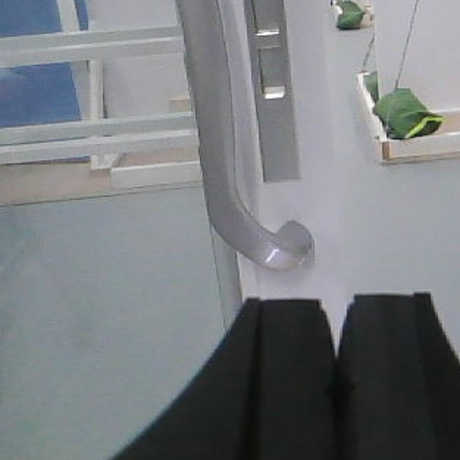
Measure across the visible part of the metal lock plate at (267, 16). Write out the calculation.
Actual span ≈ 2.6 cm
Edges: (246, 19), (284, 15)
Span in the image = sqrt((284 - 246)^2 + (19 - 15)^2) = 38 px
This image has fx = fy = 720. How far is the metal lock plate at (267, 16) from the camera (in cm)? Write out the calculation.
Depth = focal length * actual span / span in the image = 720 * 2.6 / 38 = 49.3 cm
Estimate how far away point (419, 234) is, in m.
2.324
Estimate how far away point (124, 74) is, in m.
0.507
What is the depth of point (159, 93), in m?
0.506
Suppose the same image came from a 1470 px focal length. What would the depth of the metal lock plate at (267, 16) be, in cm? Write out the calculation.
Depth = focal length * actual span / span in the image = 1470 * 2.6 / 38 = 100.6 cm
